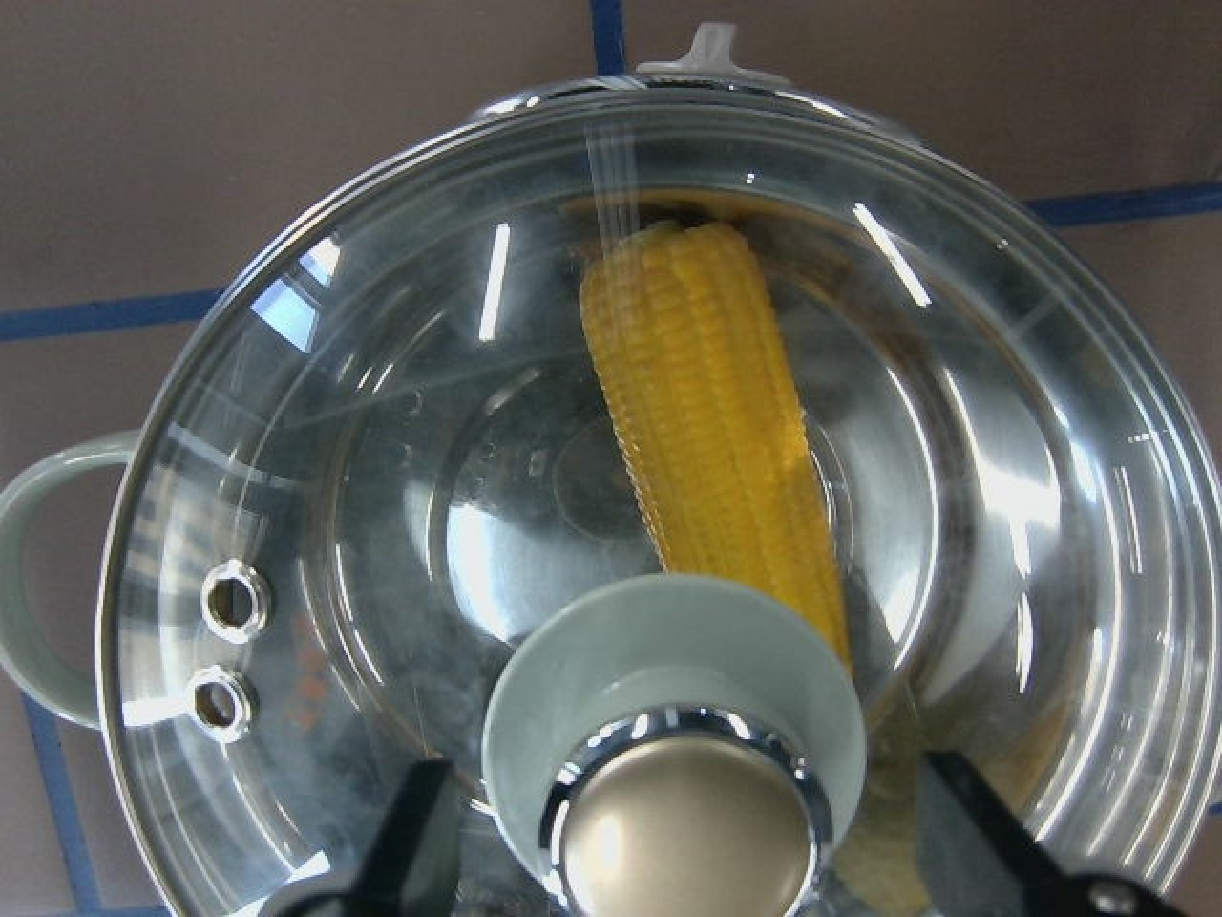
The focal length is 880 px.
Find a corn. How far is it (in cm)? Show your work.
Position in the image: (676, 306)
Endpoints: (634, 481), (802, 429)
Size in the image = √((802 - 634)² + (481 - 429)²) = 176 px
Physical size ≈ 4.5 cm
Distance = focal length × physical size / size in the image = 880 × 4.5 / 176 = 22.5 cm
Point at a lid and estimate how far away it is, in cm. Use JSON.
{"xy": [375, 486], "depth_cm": 25.6}
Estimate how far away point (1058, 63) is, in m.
0.293
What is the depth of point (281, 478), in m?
0.214
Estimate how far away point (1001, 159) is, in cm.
29.9
